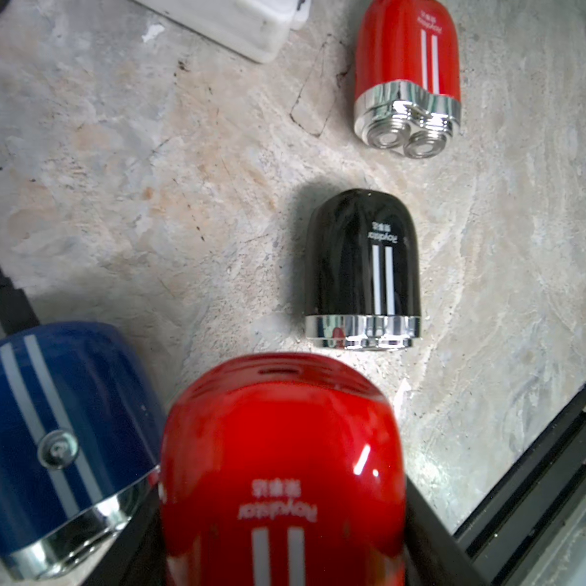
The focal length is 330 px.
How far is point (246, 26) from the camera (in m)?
0.137
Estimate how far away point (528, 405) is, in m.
0.218
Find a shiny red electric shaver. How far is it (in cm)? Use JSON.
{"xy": [279, 436], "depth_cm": 5.9}
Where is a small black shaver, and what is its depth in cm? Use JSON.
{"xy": [362, 264], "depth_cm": 13.7}
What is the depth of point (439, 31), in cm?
15.9
